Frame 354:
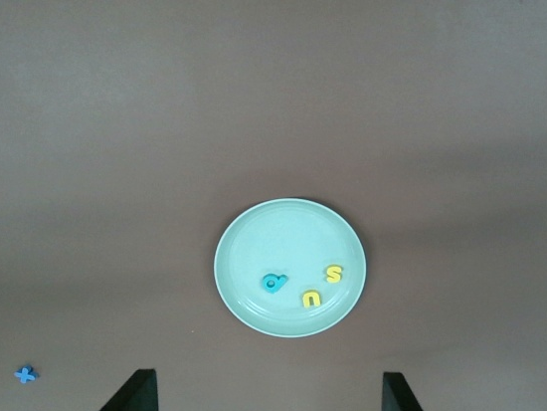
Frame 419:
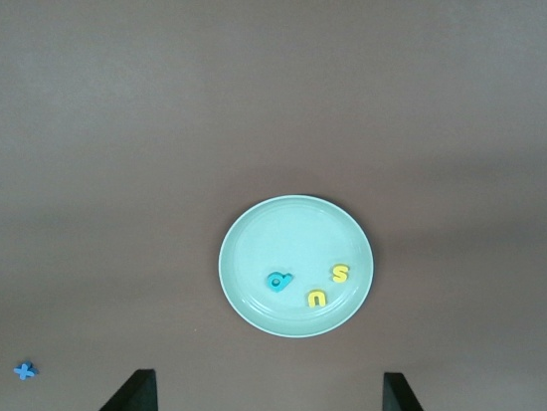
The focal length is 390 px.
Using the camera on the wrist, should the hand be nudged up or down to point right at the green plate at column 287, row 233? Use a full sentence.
For the jaws to point directly at the green plate at column 287, row 233, the camera frame direction is up.
